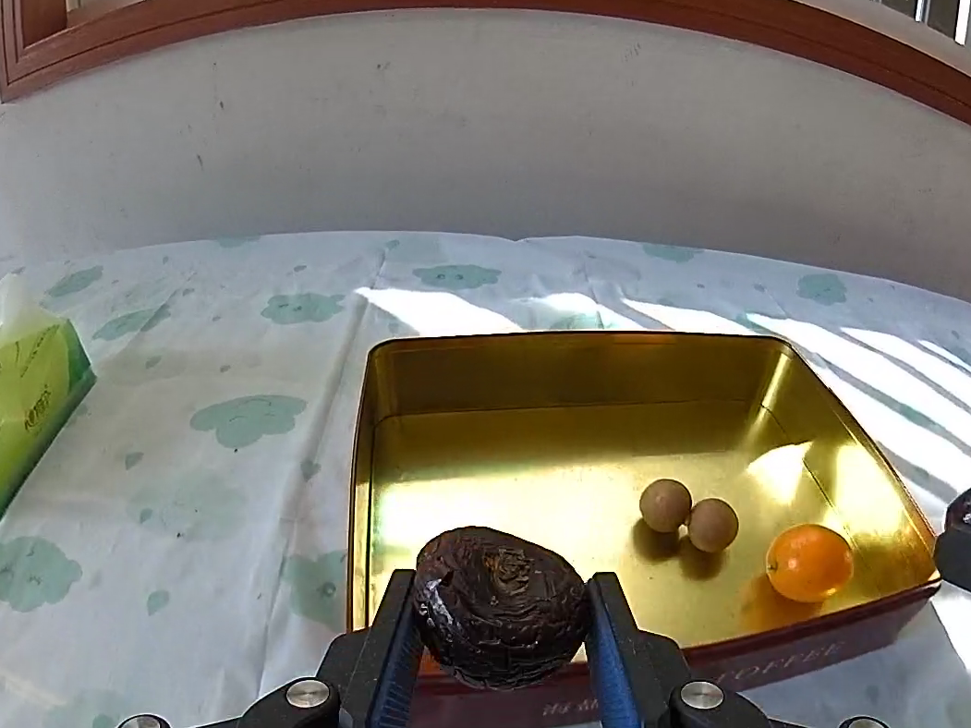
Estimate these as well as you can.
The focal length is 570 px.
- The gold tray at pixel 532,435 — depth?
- 30.0 cm
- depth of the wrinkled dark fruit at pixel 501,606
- 10.2 cm
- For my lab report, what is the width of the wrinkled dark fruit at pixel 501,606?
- 3.3 cm
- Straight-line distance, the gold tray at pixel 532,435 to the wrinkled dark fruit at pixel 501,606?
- 20.1 cm
